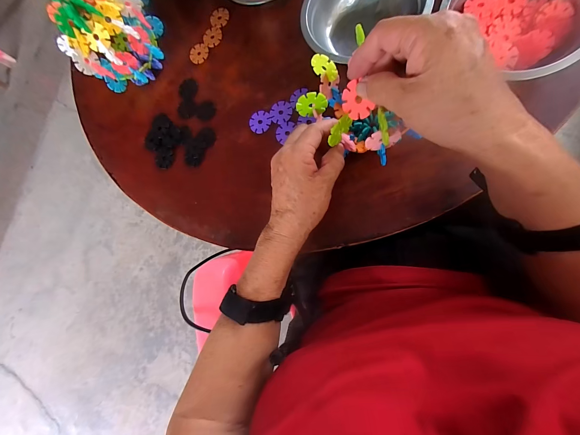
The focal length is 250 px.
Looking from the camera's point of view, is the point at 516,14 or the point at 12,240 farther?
the point at 12,240

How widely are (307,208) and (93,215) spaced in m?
1.206

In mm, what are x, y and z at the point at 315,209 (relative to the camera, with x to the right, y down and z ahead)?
(24, -8, 245)

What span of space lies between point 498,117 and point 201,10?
47.4 cm

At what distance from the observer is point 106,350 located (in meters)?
1.015

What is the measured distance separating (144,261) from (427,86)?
1107mm

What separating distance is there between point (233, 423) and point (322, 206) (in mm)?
219

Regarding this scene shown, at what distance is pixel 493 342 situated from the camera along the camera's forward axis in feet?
0.516

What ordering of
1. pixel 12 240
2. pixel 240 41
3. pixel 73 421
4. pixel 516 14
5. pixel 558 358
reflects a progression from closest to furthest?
pixel 558 358, pixel 516 14, pixel 240 41, pixel 73 421, pixel 12 240

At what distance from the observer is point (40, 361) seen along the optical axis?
104.8cm

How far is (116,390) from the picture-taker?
98.0 centimetres

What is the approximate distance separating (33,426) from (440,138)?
1.687 m

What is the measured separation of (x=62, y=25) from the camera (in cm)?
30.5

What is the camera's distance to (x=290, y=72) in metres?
0.361

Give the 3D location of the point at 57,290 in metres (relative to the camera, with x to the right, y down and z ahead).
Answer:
(-0.973, 0.304, 1.067)

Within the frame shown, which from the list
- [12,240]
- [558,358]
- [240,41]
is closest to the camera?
[558,358]

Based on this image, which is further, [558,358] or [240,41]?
[240,41]

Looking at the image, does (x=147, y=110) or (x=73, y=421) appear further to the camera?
(x=73, y=421)

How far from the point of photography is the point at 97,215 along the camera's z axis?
3.587 ft

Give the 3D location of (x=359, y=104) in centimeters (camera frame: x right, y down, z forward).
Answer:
(6.0, -9.8, 22.1)

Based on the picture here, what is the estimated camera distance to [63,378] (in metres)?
1.024

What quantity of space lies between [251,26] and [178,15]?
16.7cm

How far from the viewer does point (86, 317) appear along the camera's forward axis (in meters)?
1.023
